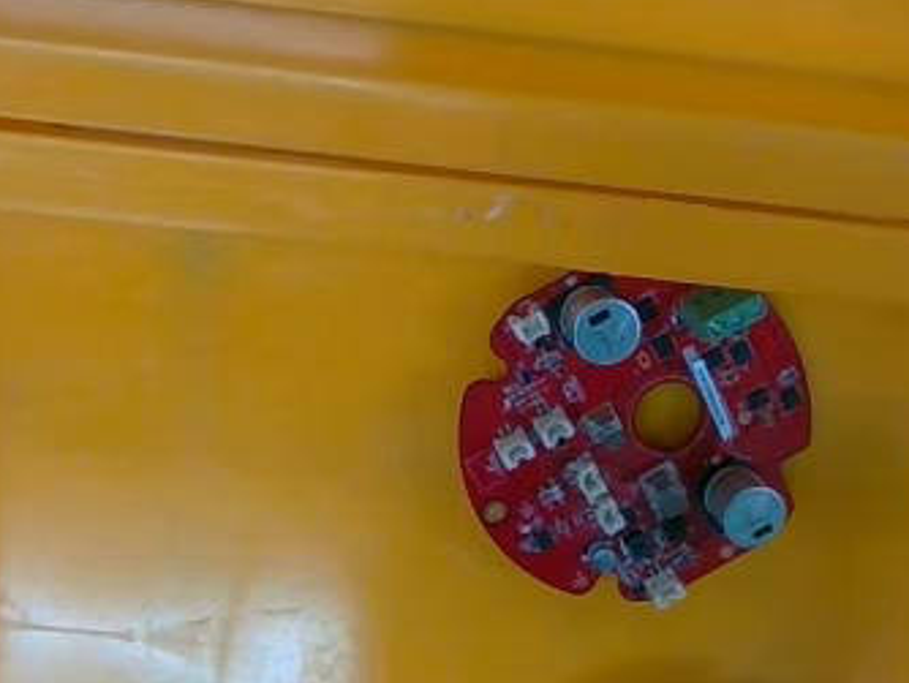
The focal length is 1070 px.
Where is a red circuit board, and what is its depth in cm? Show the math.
Position in the image: (545, 453)
Endpoints: (460, 421), (793, 454)
Apparent span = √((793 − 460)² + (454 − 421)²) = 335 px
Actual span ≈ 8.8 cm
Distance from the camera = focal length × actual span ÷ apparent span = 1070 × 8.8 ÷ 335 = 28.1 cm
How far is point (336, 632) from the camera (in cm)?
29.7
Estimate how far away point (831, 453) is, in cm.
28.3
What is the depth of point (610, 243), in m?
0.20
